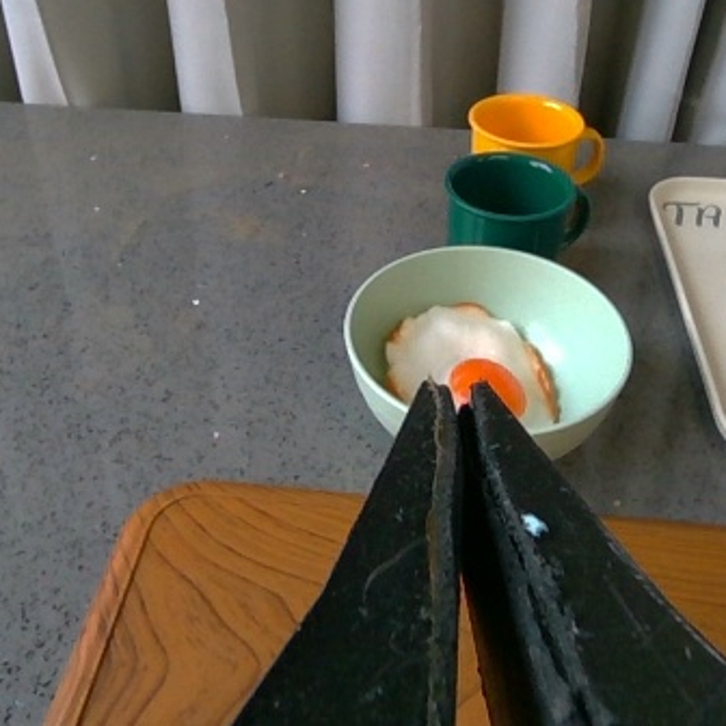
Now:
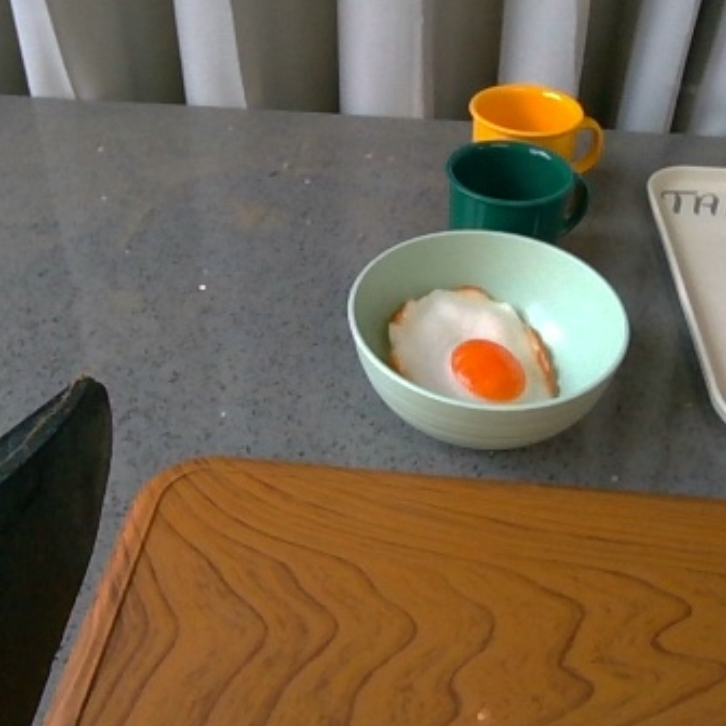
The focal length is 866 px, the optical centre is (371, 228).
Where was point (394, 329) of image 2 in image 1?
[391, 348]
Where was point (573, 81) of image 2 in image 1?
[574, 89]
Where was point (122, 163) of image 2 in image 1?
[115, 172]
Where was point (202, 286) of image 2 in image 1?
[195, 301]
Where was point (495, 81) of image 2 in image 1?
[494, 89]
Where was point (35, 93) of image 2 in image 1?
[27, 100]
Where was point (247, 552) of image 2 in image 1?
[239, 582]
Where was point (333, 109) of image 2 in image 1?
[330, 117]
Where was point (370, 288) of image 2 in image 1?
[367, 305]
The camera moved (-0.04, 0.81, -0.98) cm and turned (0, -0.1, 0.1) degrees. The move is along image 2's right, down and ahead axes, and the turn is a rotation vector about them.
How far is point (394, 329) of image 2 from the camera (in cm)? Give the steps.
In image 1: (391, 348)
Lens distortion: small
Without the rotation = (391, 348) rotated by (0, 0.1, -0.1) degrees = (393, 348)
Disparity in y = 348 - 329 = 19 px
Pixels from centre = 348 - 228 = 120 px
Depth = (focal length * move down - pixels from centre * move ahead) / disparity = (866 * 0.81 - 120 * (-0.98)) / 19 = (701.46 - (-117.6)) / 19 = 819.06 / 19 = 43.1 cm
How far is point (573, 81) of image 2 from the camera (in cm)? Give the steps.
In image 1: (574, 89)
Lens distortion: small
Without the rotation = (574, 89) rotated by (0, 0.1, -0.1) degrees = (575, 89)
Disparity in y = 89 - 81 = 8 px, too small to triangulate
Depth by eye: about 66.3 cm
